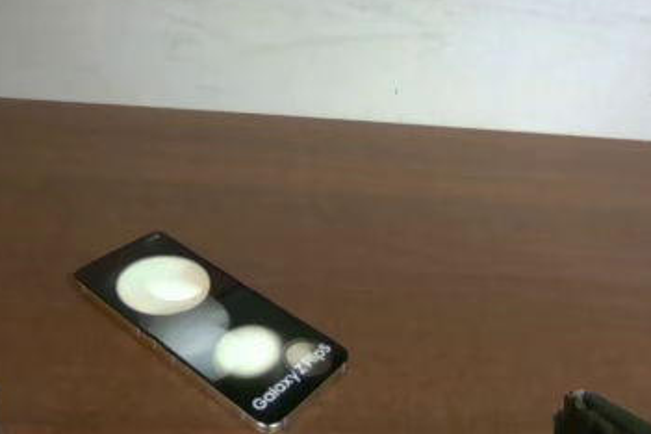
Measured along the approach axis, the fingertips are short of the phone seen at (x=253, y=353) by 7.5 in.
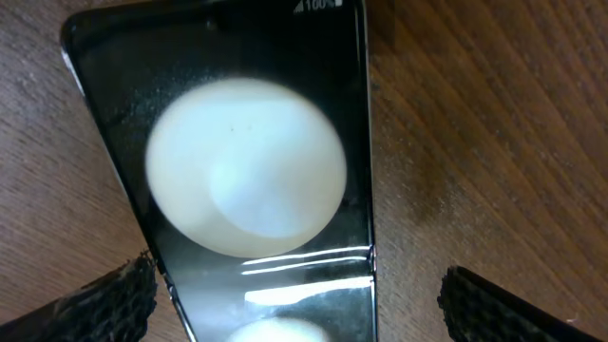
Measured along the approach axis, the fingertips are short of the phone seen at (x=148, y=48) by 0.4 in.
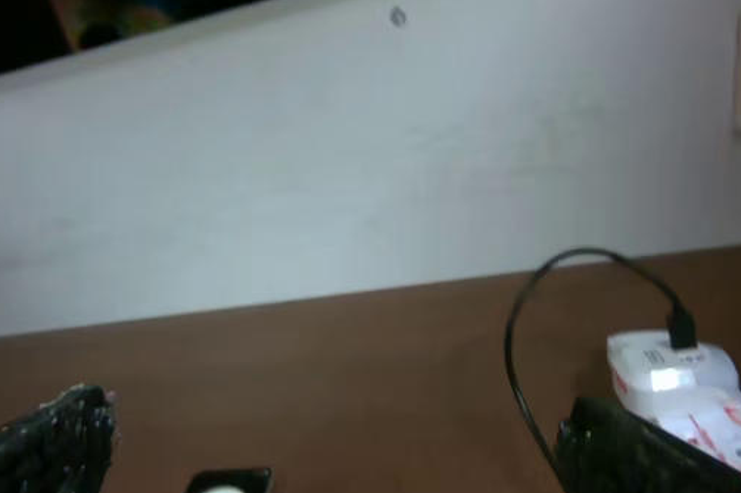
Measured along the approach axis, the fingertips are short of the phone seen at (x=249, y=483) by 7.5 in.
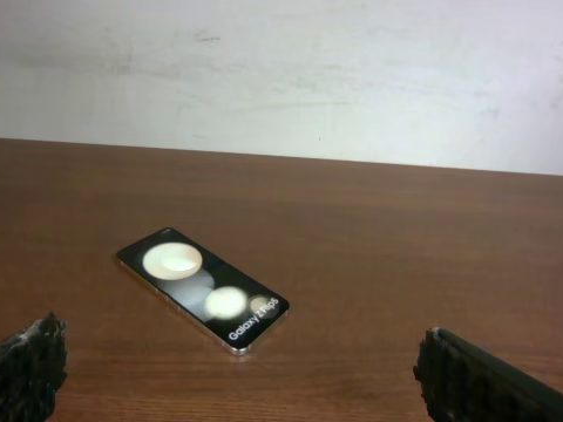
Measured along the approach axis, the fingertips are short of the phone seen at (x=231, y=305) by 7.5 in.
